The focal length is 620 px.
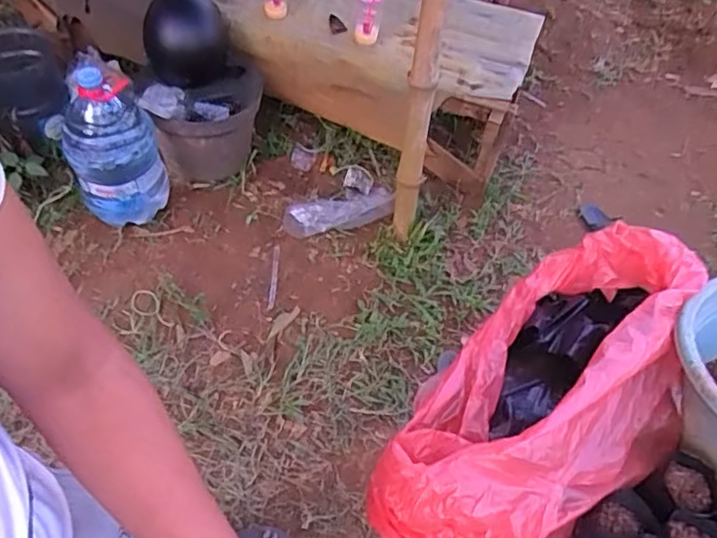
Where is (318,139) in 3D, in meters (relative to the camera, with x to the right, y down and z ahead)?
(-0.138, -0.438, 2.096)

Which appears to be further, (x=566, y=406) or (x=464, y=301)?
(x=464, y=301)

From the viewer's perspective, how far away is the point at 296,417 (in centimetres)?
148.5

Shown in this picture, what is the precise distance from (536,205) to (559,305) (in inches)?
50.92

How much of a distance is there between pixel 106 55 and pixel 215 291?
3.380ft

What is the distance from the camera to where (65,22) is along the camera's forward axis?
6.924ft

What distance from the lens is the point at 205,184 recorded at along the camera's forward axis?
1936 millimetres

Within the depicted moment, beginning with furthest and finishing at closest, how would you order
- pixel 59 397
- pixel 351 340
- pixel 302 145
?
pixel 302 145 > pixel 351 340 > pixel 59 397

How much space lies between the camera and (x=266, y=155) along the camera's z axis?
2.05 meters

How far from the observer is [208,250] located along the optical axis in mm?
1789

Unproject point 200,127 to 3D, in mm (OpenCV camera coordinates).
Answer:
(-462, -411, 1783)

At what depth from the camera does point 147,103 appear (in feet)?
5.72

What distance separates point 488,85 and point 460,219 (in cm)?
40.2

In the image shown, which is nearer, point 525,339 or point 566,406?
point 566,406

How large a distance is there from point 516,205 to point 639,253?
1310 millimetres

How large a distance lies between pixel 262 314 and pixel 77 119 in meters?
0.71

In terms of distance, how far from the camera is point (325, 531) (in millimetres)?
1325

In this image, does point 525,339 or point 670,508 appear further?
point 525,339

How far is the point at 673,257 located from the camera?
0.72 meters

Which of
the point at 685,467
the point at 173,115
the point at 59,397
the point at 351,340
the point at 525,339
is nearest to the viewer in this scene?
the point at 59,397

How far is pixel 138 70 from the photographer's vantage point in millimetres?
2152

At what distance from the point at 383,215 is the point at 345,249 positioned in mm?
158

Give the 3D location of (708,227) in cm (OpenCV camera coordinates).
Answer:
(117.3, -13.7, 212.0)
